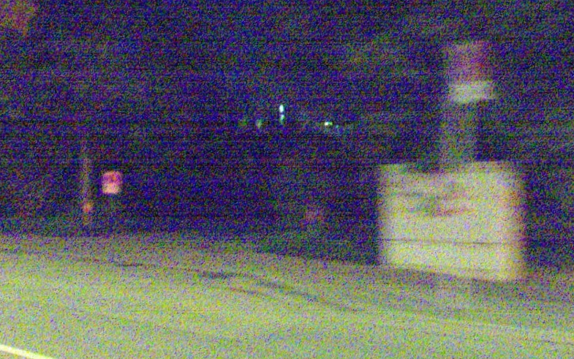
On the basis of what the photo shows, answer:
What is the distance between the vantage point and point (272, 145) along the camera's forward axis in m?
32.6

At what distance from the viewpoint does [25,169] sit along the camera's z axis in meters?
21.7

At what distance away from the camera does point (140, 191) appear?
92.9 ft

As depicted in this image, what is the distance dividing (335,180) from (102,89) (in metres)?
7.36

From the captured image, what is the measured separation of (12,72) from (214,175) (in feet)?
41.9

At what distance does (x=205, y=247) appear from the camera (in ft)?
53.5

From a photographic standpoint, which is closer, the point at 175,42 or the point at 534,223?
the point at 534,223

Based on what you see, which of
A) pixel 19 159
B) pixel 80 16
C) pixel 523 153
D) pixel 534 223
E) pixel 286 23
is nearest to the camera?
pixel 523 153

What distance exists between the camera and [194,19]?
814 inches

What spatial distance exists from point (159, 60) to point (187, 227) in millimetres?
5709

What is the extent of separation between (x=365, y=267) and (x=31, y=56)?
9.97 meters

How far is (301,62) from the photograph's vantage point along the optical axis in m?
15.0

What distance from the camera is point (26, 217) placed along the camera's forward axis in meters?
21.5

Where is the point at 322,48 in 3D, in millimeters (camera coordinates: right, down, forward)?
(725, -2590, 14788)

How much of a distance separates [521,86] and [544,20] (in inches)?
55.0

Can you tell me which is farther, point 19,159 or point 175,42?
point 19,159

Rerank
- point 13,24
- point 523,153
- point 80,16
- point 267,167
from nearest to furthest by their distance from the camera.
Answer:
1. point 523,153
2. point 13,24
3. point 80,16
4. point 267,167

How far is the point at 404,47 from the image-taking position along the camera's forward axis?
402 inches

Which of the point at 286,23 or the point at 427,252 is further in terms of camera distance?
the point at 286,23

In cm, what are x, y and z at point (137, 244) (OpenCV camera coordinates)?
(-345, 146, 1690)

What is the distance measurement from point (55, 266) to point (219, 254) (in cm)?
312

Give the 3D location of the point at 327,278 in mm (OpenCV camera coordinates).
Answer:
(606, 1423, 10902)

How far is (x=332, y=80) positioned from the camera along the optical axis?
15030mm
